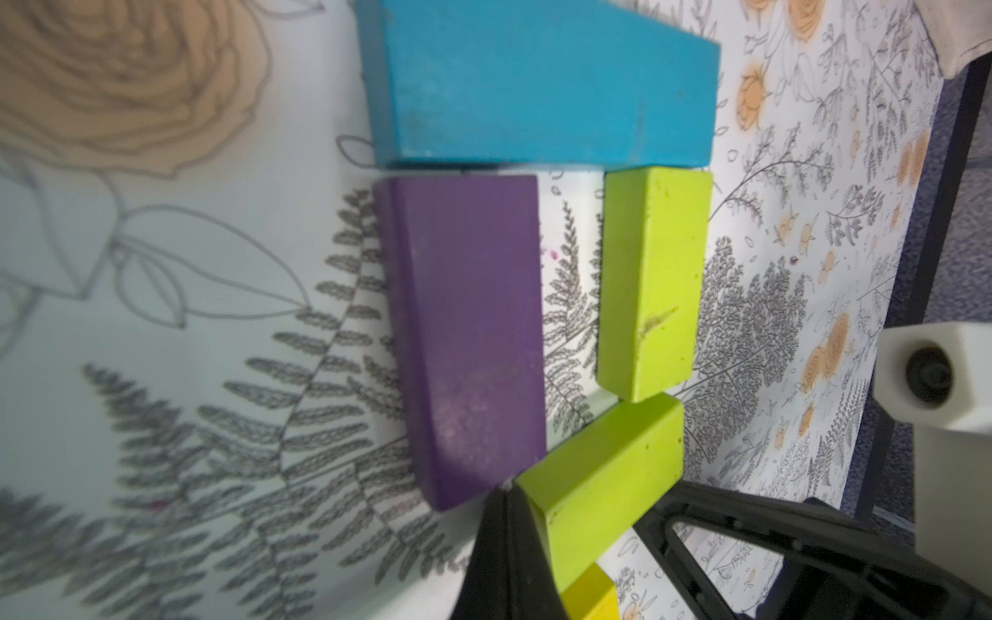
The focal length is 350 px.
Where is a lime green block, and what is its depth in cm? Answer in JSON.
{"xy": [649, 279], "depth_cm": 9.2}
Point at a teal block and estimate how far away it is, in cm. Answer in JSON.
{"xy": [536, 86], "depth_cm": 6.3}
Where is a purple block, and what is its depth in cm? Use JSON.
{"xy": [466, 332], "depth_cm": 6.4}
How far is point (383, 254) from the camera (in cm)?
6.4
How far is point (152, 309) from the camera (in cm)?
5.1
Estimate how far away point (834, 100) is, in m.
0.171
